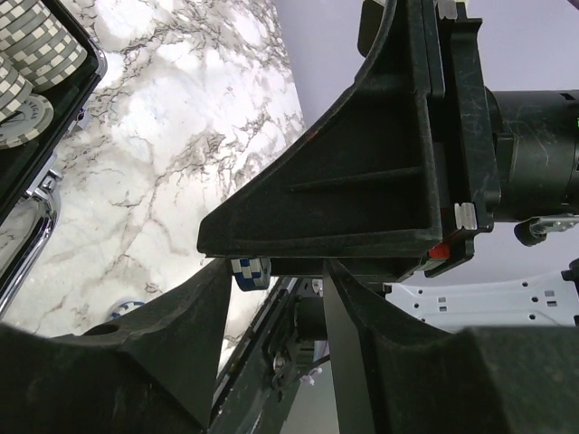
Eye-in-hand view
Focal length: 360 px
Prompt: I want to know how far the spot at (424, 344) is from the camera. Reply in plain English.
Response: Looks like 0.041 m.

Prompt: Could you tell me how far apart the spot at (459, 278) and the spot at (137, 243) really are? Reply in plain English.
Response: Around 0.617 m.

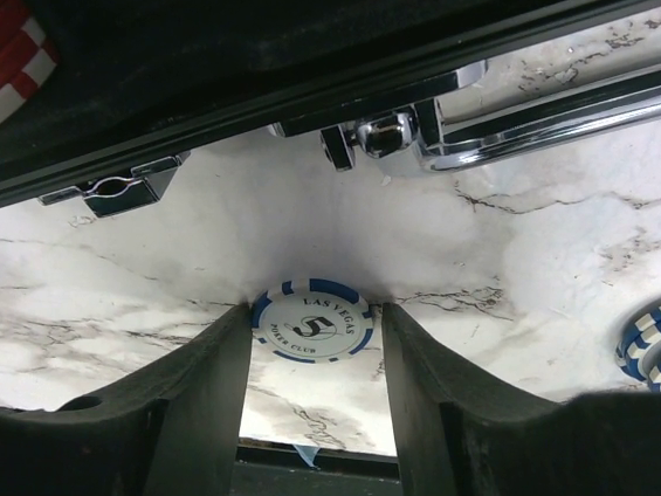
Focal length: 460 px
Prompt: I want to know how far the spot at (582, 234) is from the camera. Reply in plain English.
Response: Looks like 0.126 m.

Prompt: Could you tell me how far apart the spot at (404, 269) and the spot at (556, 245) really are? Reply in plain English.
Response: Around 0.043 m.

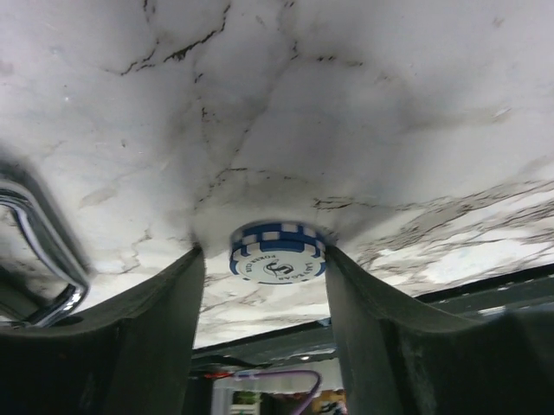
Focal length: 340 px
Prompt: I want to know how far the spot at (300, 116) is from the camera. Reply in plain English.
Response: Looks like 0.083 m.

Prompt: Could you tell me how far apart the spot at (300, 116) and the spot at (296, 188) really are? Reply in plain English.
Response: Around 0.031 m.

